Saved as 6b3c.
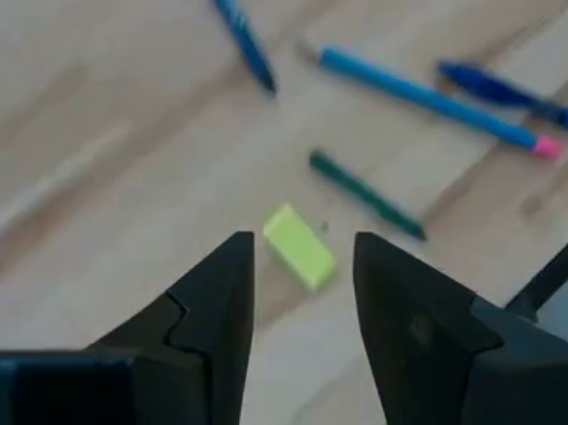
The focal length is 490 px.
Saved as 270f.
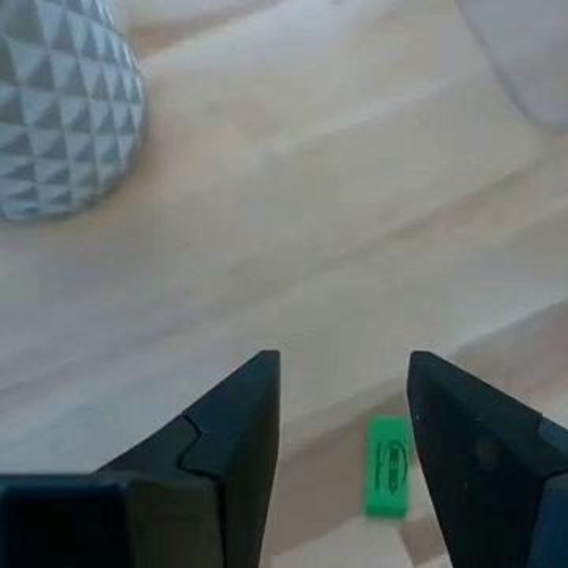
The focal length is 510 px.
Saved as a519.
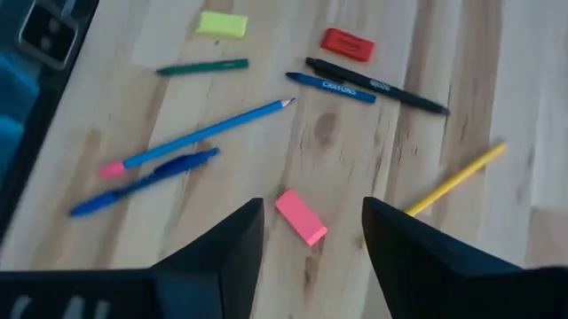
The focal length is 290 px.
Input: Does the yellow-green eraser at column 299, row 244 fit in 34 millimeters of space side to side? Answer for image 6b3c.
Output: yes
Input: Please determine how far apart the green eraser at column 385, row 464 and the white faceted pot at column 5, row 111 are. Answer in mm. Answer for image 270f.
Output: 221
